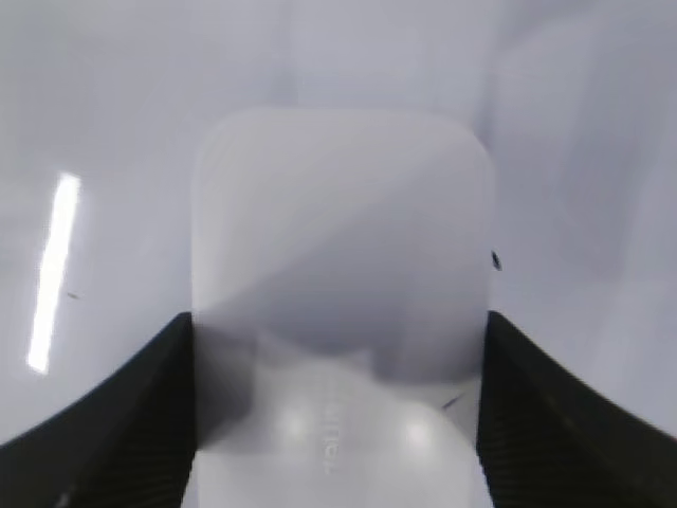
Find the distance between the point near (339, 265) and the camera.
11.1 centimeters

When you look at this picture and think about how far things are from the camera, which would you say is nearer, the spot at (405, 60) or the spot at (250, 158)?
The spot at (250, 158)

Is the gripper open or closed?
Partly open, around a pale object

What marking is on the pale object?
Faint, blurry raised lettering

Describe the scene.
A pale grey, rounded rectangular object fills the middle of the view, with dark gripper fingers on either side of it. Behind it is a blurry, whitish, slightly shiny surface with a bright streak of light on the left and a few small dark specks.

